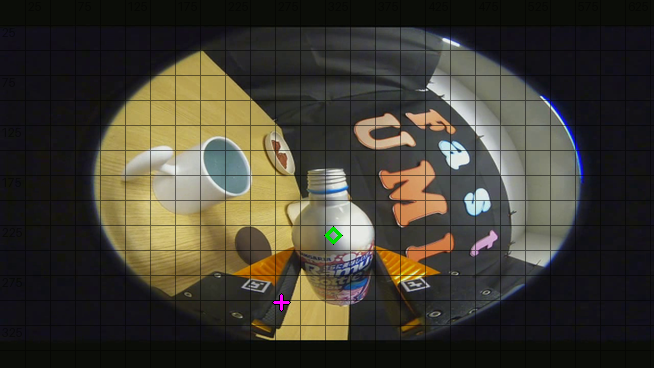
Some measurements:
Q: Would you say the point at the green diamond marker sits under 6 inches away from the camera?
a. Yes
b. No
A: a
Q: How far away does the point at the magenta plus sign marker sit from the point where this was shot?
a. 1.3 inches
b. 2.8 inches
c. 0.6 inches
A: b
